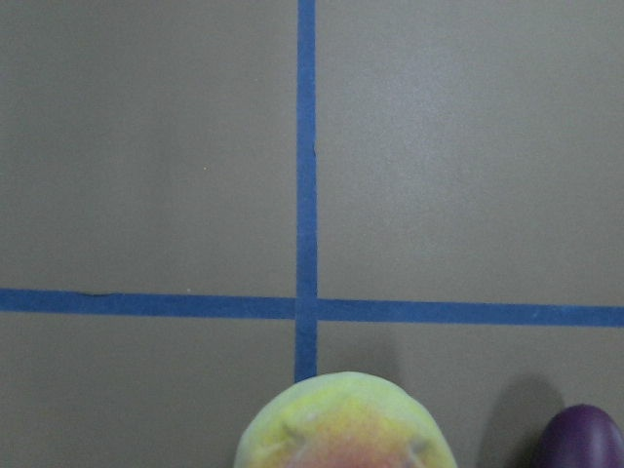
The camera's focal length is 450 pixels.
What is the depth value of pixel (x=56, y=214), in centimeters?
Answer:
approximately 20.8 centimeters
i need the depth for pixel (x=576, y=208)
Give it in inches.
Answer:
approximately 9.1 inches
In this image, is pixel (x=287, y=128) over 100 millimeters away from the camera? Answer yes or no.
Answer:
yes
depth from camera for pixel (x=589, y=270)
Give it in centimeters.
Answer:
approximately 22.1 centimeters
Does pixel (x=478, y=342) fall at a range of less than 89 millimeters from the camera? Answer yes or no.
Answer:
no
